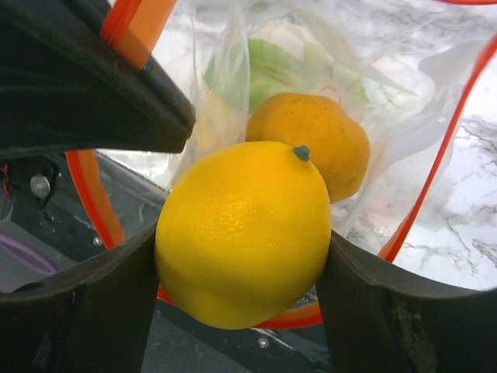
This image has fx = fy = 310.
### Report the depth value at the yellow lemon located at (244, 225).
about 0.097 meters

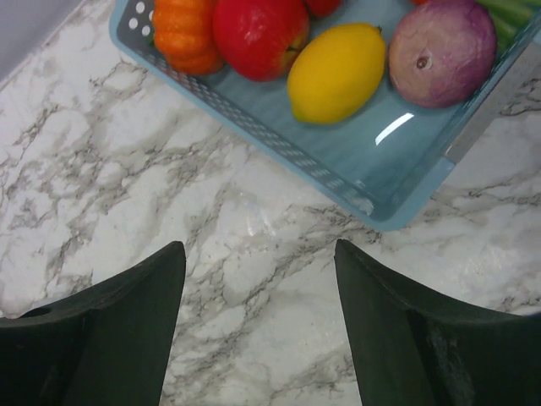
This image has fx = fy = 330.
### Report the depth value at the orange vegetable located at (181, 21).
about 0.270 meters

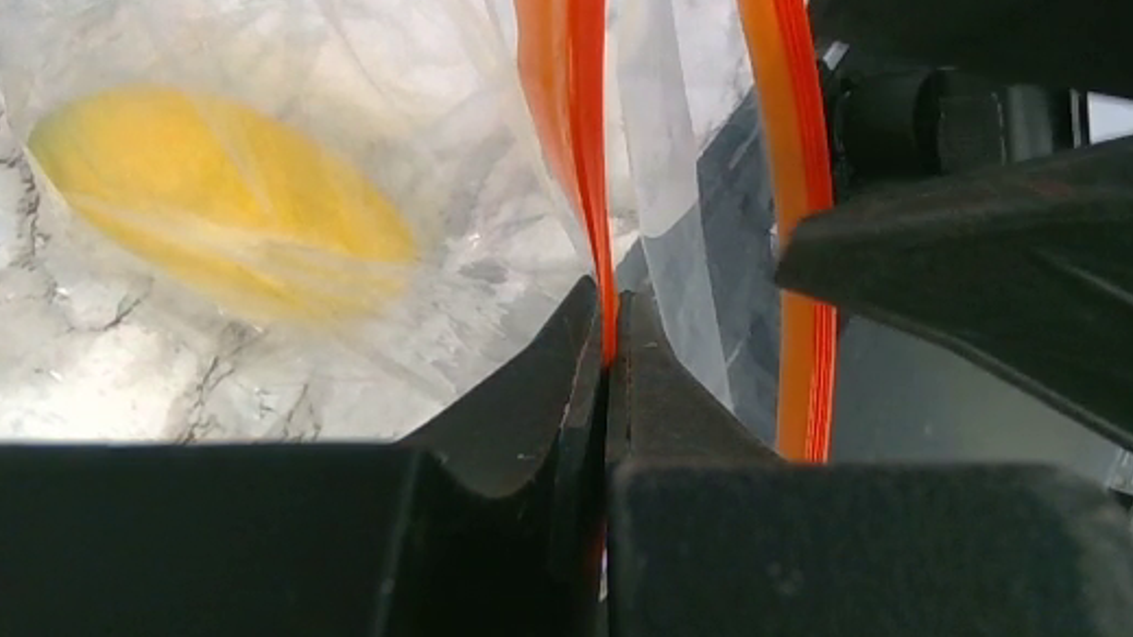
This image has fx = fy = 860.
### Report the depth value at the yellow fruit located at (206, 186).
about 0.307 meters

